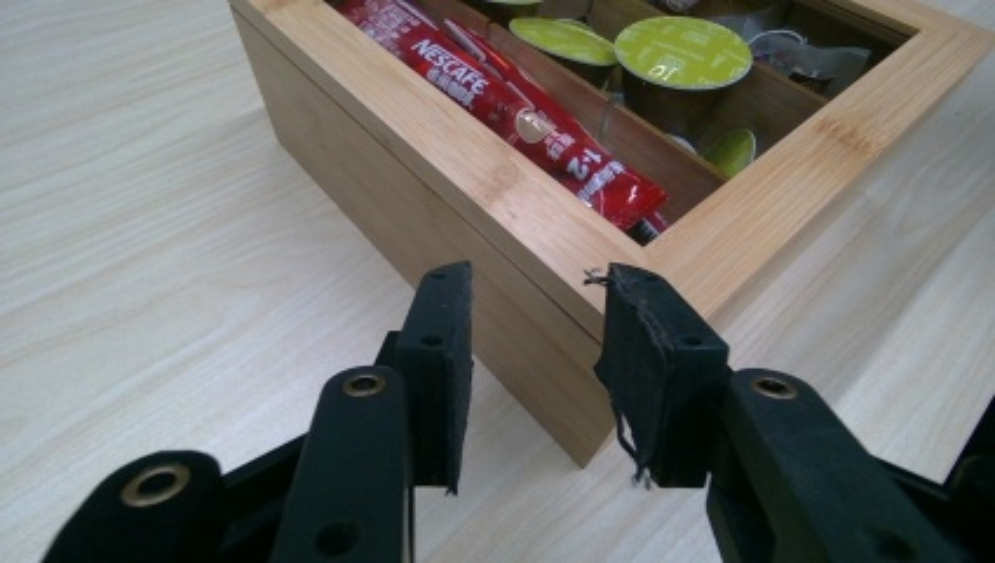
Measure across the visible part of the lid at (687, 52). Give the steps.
True span ≈ 5.3 cm
Endpoints: (616, 52), (749, 52)
Apparent span = 749 − 616 = 133 px
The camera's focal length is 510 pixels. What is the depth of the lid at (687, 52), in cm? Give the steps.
Distance from the camera = focal length × true span / apparent span = 510 × 5.3 / 133 = 20.3 cm
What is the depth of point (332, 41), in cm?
18.3
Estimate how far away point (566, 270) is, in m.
0.13
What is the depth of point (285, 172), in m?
0.26
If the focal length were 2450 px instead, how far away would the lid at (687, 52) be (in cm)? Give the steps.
Distance from the camera = focal length × true span / apparent span = 2450 × 5.3 / 133 = 97.6 cm
